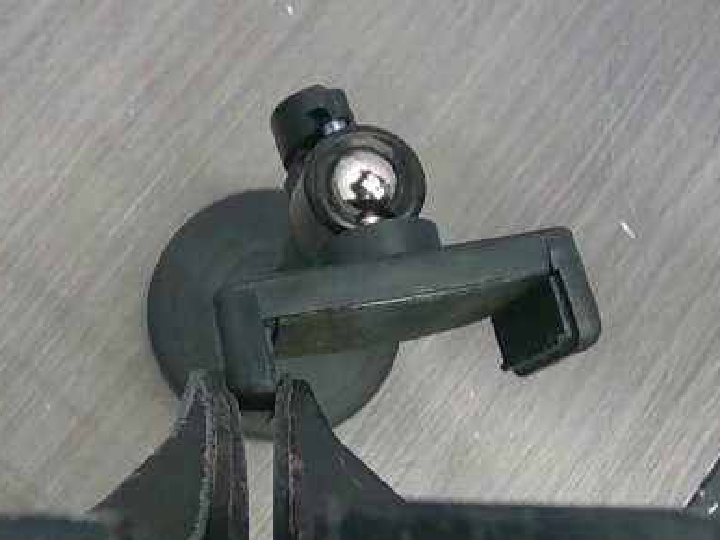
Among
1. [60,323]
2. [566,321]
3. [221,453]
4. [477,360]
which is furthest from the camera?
[477,360]

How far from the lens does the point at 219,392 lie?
126 mm

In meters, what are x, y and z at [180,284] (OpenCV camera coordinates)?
(-0.079, 0.007, 0.313)

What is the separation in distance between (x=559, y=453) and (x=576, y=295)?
21.7 centimetres

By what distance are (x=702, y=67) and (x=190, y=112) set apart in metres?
0.256

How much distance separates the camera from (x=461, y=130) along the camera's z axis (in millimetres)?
361

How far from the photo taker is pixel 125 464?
1.004 feet

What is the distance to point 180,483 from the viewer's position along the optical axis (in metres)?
0.085

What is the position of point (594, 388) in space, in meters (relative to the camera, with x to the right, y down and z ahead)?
(0.107, 0.055, 0.347)

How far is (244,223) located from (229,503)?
24.8 cm

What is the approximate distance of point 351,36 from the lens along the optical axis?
36.1cm

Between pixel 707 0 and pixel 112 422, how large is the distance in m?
0.360

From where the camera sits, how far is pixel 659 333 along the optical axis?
14.07 inches

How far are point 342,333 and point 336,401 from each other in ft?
0.569

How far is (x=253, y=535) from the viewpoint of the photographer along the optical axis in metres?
0.309

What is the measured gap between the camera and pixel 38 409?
304mm

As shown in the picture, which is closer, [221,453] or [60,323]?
[221,453]

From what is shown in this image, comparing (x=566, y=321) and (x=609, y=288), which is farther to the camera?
(x=609, y=288)

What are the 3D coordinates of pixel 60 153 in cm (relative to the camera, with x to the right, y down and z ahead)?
(-13.9, -5.5, 32.7)

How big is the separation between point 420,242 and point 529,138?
23.7 centimetres

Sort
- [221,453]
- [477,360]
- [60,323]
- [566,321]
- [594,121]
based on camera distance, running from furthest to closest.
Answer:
[594,121], [477,360], [60,323], [566,321], [221,453]

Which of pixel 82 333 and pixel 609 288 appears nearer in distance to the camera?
pixel 82 333

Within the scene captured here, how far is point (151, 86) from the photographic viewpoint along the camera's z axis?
13.38 inches
